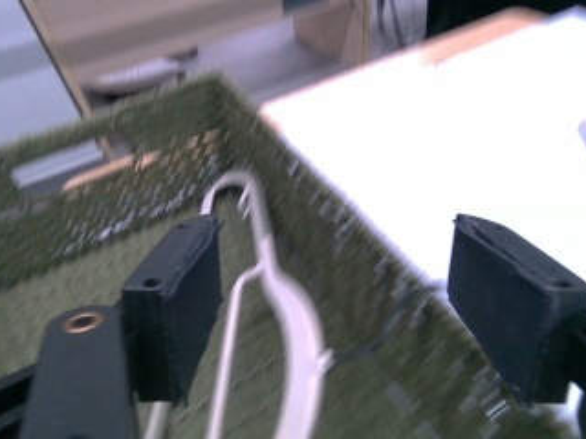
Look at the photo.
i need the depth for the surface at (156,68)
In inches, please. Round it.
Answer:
Roughly 68 inches.
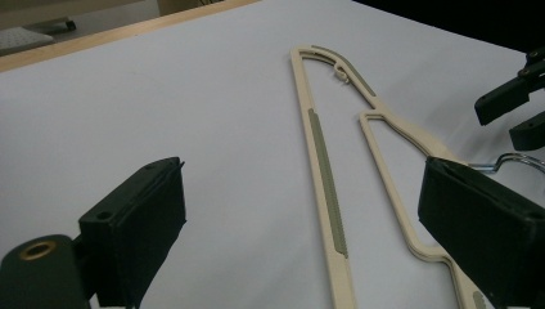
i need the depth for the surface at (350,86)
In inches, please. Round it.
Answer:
Roughly 13 inches.
